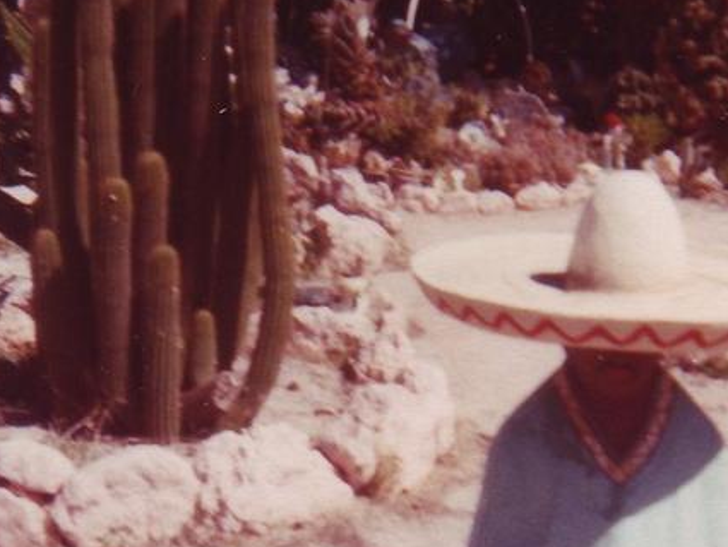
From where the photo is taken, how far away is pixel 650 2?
1358cm

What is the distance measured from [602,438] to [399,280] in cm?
582

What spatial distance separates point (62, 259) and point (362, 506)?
4.38 feet

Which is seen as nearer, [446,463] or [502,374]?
[446,463]

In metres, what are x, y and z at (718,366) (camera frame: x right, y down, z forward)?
(1.57, 0.41, 6.99)

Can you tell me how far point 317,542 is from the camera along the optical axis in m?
4.73

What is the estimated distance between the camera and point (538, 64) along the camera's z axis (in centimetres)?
1466

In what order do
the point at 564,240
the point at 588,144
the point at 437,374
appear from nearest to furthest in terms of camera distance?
1. the point at 564,240
2. the point at 437,374
3. the point at 588,144

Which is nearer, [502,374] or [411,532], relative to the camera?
[411,532]

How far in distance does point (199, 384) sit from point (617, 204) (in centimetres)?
303

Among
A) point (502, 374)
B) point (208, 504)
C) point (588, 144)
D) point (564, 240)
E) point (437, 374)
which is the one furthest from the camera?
point (588, 144)

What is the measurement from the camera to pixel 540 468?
8.46 ft

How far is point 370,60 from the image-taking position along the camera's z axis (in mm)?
13189

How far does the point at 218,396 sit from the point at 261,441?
0.74 metres

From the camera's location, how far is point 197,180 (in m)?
5.39

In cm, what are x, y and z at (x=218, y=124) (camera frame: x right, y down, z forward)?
(-50, -51, 542)

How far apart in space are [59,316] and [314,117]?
6467 mm

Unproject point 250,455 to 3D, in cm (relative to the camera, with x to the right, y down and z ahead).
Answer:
(-35, 56, 483)

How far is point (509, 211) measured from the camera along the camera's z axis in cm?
1097

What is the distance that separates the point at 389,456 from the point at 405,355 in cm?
105

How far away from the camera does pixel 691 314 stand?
2443 mm

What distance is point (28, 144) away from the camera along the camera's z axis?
8.45 m

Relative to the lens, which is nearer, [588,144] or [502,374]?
[502,374]
